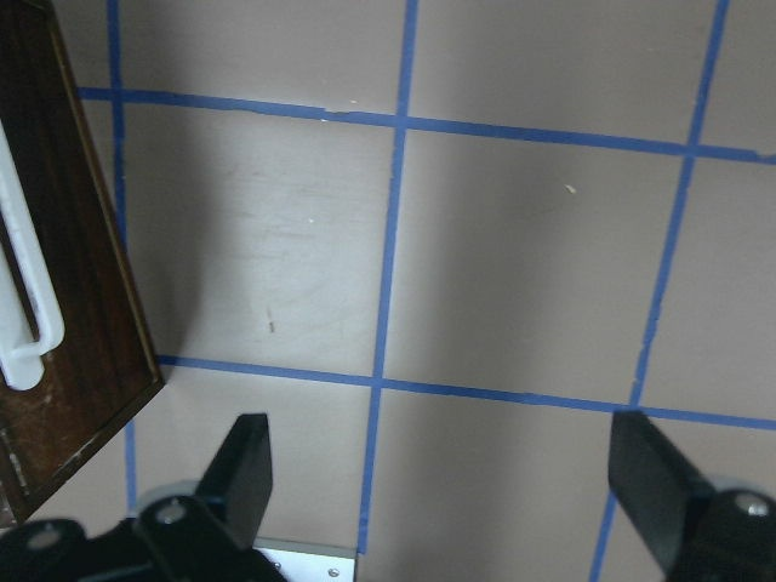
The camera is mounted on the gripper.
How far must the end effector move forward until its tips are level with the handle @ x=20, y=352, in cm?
Around 18.1 cm.
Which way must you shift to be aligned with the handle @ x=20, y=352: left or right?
Left.
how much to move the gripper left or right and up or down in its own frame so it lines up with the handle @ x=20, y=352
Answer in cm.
Left by 24.9 cm, down by 3.9 cm.
